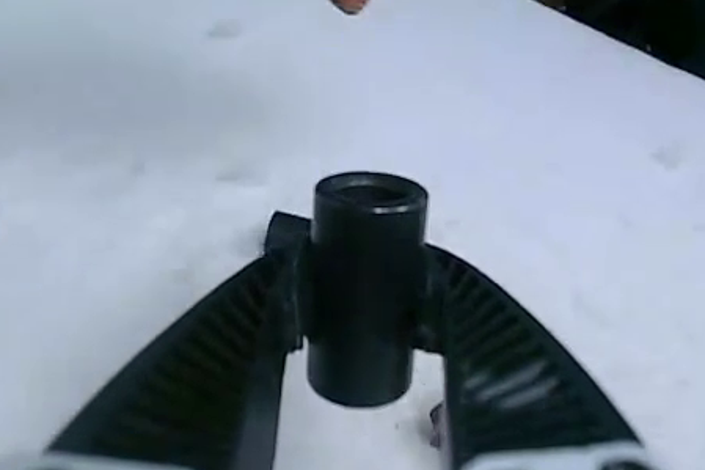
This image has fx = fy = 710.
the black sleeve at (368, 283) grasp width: 2.1 cm
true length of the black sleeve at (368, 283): 4.2 cm
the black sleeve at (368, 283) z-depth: 12.1 cm
